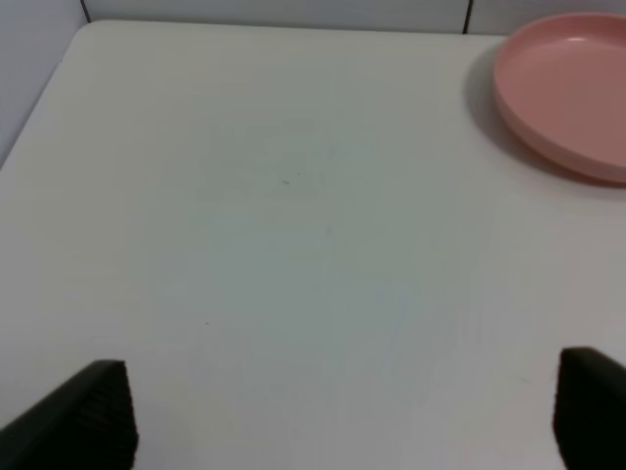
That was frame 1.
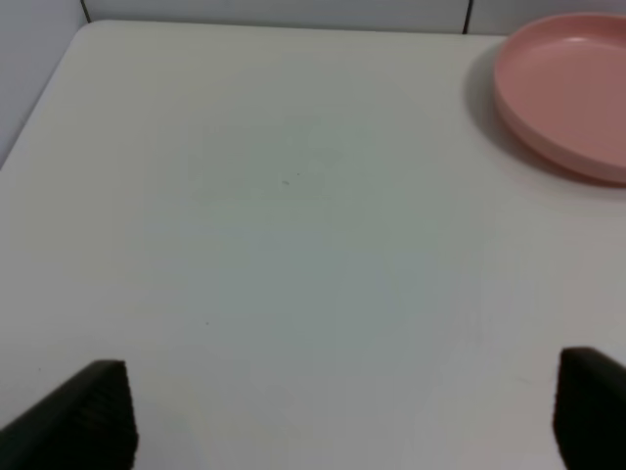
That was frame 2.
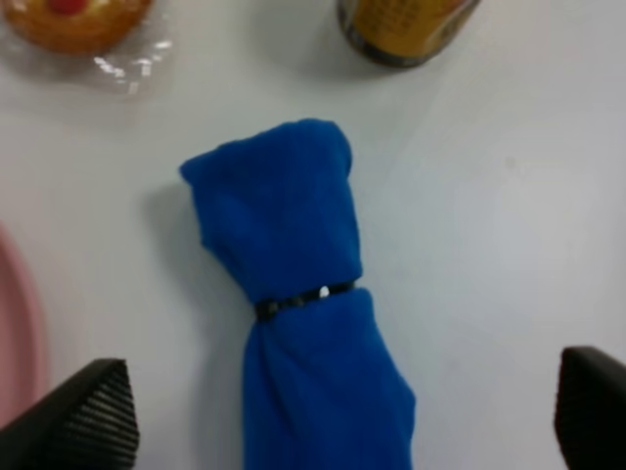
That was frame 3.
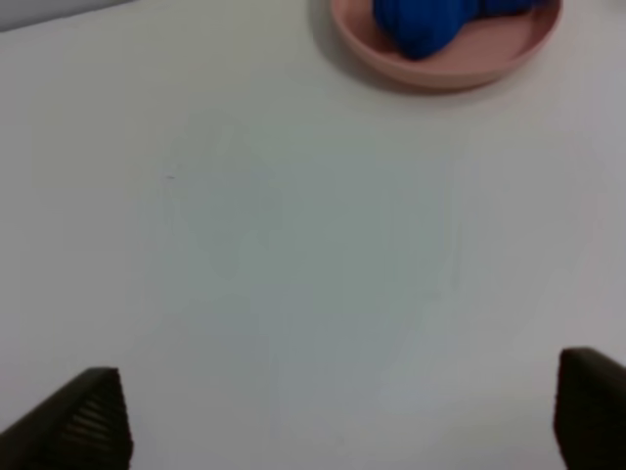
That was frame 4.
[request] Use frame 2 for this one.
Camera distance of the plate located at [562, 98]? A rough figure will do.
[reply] 527 mm
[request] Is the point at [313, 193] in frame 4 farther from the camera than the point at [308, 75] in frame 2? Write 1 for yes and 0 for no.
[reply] 0
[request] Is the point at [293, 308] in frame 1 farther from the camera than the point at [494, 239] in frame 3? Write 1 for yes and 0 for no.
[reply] 1
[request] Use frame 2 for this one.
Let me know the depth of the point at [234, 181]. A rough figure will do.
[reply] 463 mm
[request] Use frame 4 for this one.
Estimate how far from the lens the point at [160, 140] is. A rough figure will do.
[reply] 446 mm
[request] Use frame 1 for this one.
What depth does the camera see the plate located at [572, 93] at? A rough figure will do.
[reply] 532 mm
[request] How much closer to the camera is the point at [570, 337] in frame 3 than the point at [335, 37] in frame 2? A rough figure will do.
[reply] 350 mm
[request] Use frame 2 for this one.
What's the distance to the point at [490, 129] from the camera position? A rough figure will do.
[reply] 508 mm
